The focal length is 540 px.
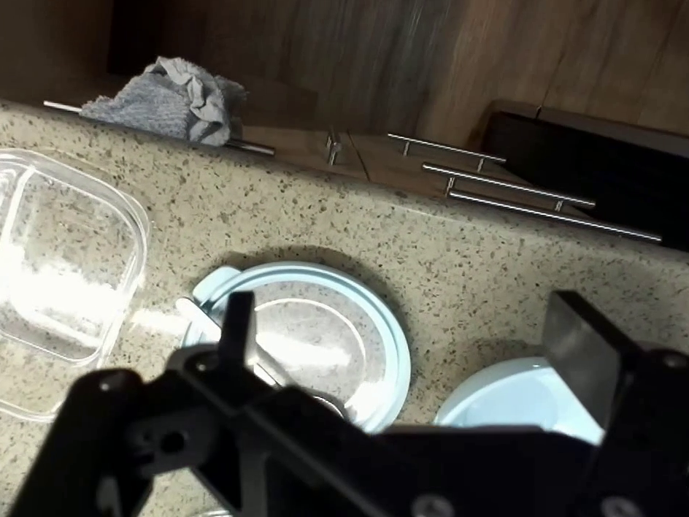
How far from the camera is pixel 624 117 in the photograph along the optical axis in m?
1.24

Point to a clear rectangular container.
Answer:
(46,236)

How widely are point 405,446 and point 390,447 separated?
11 millimetres

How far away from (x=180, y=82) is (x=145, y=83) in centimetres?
3.2

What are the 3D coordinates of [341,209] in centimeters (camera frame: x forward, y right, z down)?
(40.4, -0.2, -3.7)

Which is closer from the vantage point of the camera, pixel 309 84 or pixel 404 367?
pixel 404 367

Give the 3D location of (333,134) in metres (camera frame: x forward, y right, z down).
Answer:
(0.798, -0.018, -0.184)

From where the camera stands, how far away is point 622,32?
1179mm

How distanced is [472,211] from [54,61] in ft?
2.43

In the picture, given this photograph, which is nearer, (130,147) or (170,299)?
(130,147)

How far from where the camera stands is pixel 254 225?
1.326ft

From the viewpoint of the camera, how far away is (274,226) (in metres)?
0.41

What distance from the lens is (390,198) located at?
40.6cm

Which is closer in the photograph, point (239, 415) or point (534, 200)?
point (239, 415)

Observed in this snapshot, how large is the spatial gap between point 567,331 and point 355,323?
29.0 centimetres

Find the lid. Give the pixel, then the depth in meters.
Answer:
(395, 346), 0.433 meters

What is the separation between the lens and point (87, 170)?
38.3cm

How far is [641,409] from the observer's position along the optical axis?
96 millimetres

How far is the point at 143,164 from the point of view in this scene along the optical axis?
0.38m
